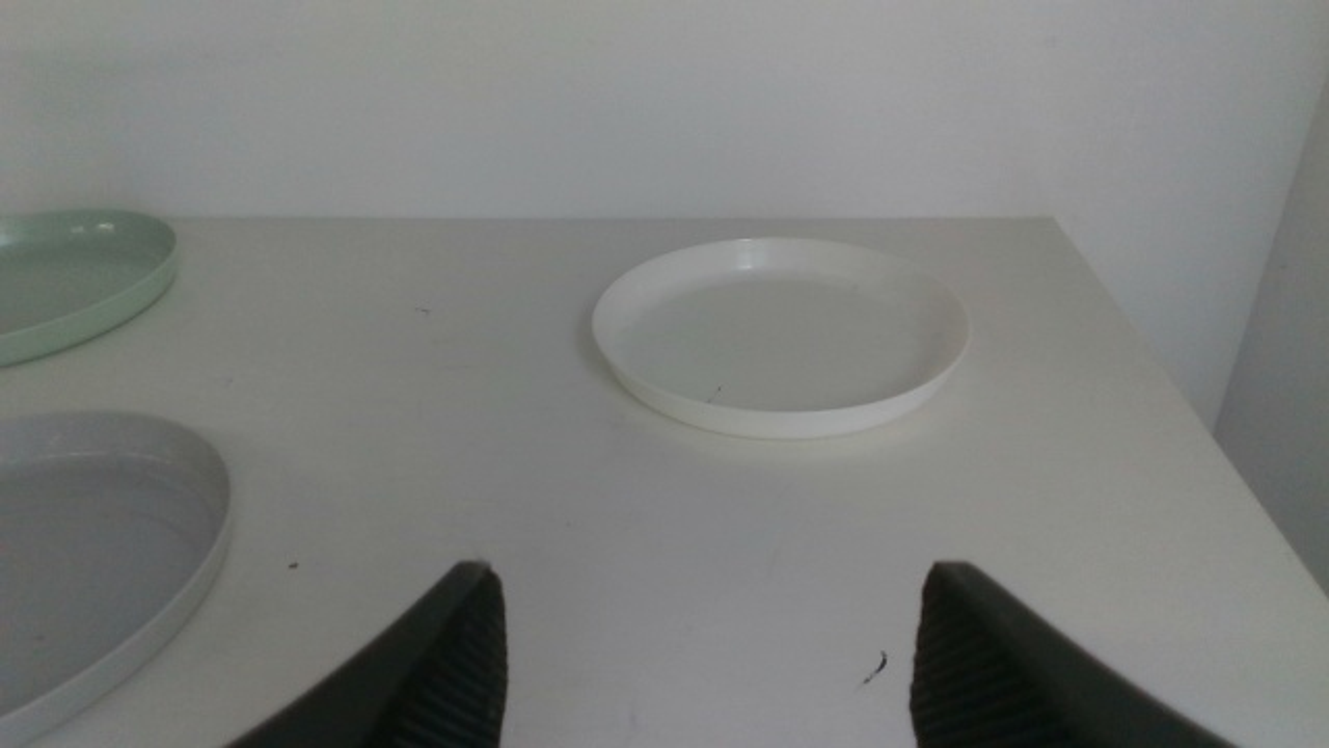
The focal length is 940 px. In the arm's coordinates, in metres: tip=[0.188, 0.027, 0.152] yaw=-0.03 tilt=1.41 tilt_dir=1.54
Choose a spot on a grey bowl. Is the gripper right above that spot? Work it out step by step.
Grey bowl: pixel (86, 551)
Going straight down, the gripper lands: below the picture
Gap right in the picture ~ -0.231 m
Gap up in the picture ~ 0.189 m
Picture right, in the arm's axes = (cos(yaw), sin(yaw)) = (cos(-0.03), sin(-0.03)) = (1.000, -0.030)
Picture up, in the arm's axes = (-sin(yaw), cos(yaw)) = (0.030, 1.000)
Move = gap right * picture right + gap up * picture up = -0.231 * (1.000, -0.030) + 0.189 * (0.030, 1.000) = (-0.225, 0.196) m
Goal = tip + move = (0.188, 0.027) + (-0.225, 0.196) = (-0.037, 0.223) m
Length of the move = sqrt((-0.225)**2 + 0.196**2) = 0.298 m
Lined up (within 0.02 m)? 0.298 >= 0.02, so no
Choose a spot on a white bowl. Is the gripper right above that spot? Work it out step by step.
White bowl: pixel (783, 331)
Going straight down, the gripper lands: below the picture
Gap right in the picture ~ 0.051 m
Gap up in the picture ~ 0.351 m
Picture right, in the arm's axes = (cos(yaw), sin(yaw)) = (cos(-0.03), sin(-0.03)) = (1.000, -0.030)
Picture up, in the arm's axes = (-sin(yaw), cos(yaw)) = (0.030, 1.000)
Move = gap right * picture right + gap up * picture up = 0.051 * (1.000, -0.030) + 0.351 * (0.030, 1.000) = (0.062, 0.349) m
Goal = tip + move = (0.188, 0.027) + (0.062, 0.349) = (0.250, 0.376) m
Length of the move = sqrt(0.062**2 + 0.349**2) = 0.354 m
Lined up (within 0.02 m)? 0.354 >= 0.02, so no
